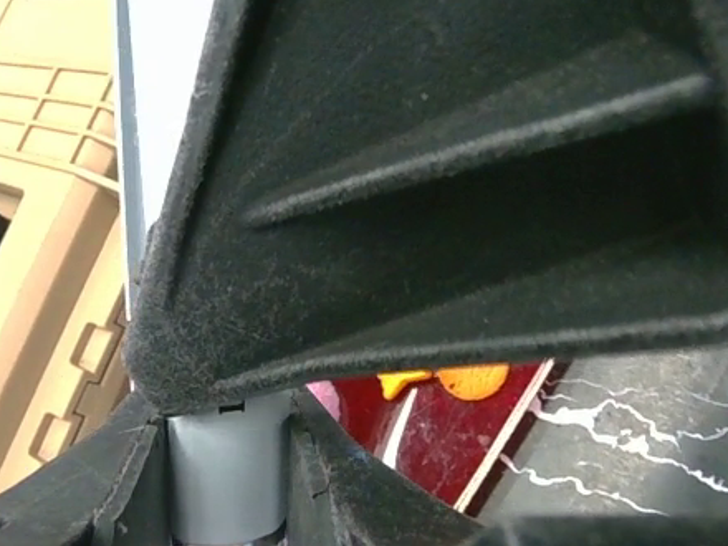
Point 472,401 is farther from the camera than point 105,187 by 10.3 centimetres.
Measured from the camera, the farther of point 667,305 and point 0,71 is point 0,71.
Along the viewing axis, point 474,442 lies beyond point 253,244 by 34.4 centimetres.
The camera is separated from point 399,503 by 8.3 centimetres.
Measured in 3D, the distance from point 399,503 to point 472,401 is 36.3 centimetres.
